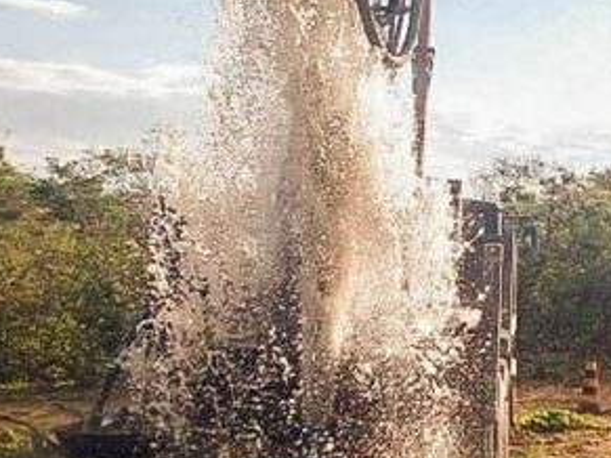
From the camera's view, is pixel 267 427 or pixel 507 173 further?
pixel 507 173

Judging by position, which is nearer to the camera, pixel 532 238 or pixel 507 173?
pixel 532 238

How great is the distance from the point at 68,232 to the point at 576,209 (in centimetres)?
1414

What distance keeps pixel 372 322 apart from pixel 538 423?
7.05 m

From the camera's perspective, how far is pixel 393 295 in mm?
12153

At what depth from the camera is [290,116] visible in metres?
11.2

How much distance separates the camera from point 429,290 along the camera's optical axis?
12551 mm

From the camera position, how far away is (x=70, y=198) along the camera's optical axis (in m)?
32.7

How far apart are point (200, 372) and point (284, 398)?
2.67 feet

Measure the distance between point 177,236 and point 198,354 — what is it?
1291mm

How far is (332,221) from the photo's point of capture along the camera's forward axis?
37.1 feet

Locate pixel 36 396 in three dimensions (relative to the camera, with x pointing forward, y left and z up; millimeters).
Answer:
(20718, 4696, -2916)

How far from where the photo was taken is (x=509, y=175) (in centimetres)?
3668

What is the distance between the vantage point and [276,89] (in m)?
11.3

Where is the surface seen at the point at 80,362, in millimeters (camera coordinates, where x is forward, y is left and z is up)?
(22652, 4288, -2544)

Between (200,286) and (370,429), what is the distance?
2122 millimetres

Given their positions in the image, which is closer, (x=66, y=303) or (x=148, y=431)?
(x=148, y=431)

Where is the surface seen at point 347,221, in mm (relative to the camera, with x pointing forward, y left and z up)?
(11414, -399, 71)

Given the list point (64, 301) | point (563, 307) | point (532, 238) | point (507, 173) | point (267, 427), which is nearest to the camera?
point (267, 427)

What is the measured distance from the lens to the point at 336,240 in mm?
11365

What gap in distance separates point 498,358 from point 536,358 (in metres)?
15.3

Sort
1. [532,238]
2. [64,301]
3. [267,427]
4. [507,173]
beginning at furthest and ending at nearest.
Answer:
[507,173], [64,301], [532,238], [267,427]

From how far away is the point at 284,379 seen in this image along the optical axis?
10964mm
